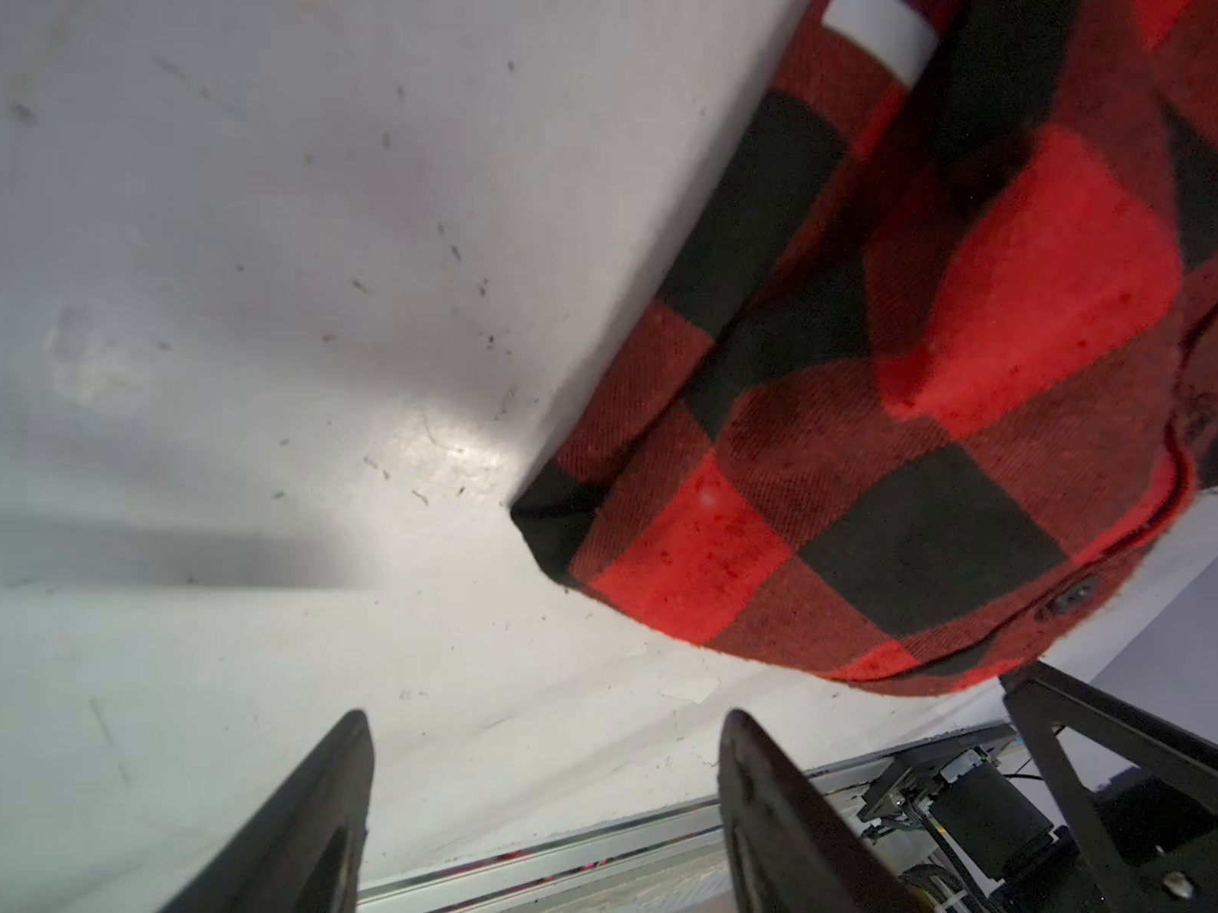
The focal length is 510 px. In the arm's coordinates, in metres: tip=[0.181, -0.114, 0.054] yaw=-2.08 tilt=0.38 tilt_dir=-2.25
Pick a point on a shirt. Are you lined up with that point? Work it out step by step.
Shirt: at (941, 396)
Spot straight below the gripper: (487, 581)
Gap right in the picture ≈ 0.070 m
Gap up in the picture ≈ 0.056 m
Picture right, in the arm's axes = (cos(yaw), sin(yaw)) = (cos(-2.08), sin(-2.08)) = (-0.487, -0.873)
Picture up, in the arm's axes = (-sin(yaw), cos(yaw)) = (0.873, -0.487)
Move = gap right · picture right + gap up · picture up = 0.070 · (-0.487, -0.873) + 0.056 · (0.873, -0.487) = (0.015, -0.088) m
Target = tip + move = (0.181, -0.114) + (0.015, -0.088) = (0.196, -0.202) m
Length of the move = √(0.015² + (-0.088)²) = 0.089 m
Lined up (within 0.02 m)? 0.089 ≥ 0.02, so no
